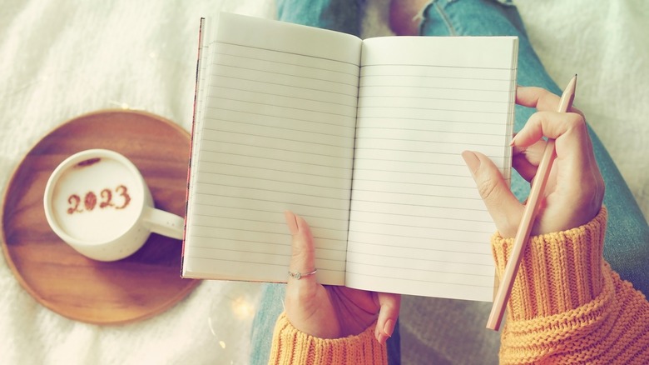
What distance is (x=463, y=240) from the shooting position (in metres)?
0.47

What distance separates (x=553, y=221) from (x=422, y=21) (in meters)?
0.47

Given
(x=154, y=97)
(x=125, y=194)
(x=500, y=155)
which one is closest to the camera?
(x=500, y=155)

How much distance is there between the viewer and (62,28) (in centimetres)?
78

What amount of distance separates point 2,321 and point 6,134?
0.27 m

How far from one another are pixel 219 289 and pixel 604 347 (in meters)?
0.49

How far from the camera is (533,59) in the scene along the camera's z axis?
766mm

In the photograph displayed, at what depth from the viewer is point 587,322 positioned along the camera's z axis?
1.46 ft

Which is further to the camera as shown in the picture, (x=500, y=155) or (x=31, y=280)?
(x=31, y=280)

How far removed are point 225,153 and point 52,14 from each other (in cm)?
53

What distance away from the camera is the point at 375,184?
48 centimetres

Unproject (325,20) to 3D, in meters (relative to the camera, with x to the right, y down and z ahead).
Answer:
(0.00, -0.24, 0.73)

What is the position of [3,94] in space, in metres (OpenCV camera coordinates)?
(-0.49, -0.13, 0.75)

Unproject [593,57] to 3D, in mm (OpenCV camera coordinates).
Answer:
(471, -219, 865)

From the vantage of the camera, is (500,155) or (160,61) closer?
(500,155)

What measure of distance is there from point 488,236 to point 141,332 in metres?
0.49

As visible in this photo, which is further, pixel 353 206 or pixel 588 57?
pixel 588 57

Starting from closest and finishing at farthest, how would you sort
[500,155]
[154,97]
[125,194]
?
[500,155]
[125,194]
[154,97]

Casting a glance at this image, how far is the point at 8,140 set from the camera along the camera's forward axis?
0.73 meters

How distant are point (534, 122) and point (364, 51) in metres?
0.17

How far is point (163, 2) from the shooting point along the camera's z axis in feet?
2.68

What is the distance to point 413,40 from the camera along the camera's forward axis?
471mm

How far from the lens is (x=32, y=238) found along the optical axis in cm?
59
